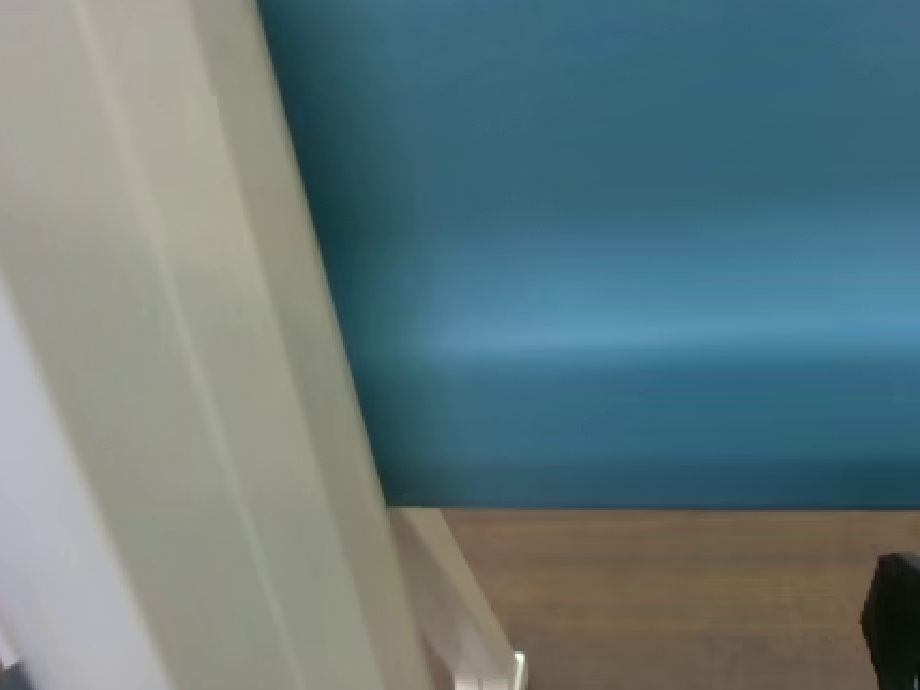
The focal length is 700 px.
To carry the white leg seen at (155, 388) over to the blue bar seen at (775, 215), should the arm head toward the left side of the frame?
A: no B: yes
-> A
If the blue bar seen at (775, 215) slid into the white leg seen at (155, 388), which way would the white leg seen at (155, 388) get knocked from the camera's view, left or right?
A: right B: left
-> B
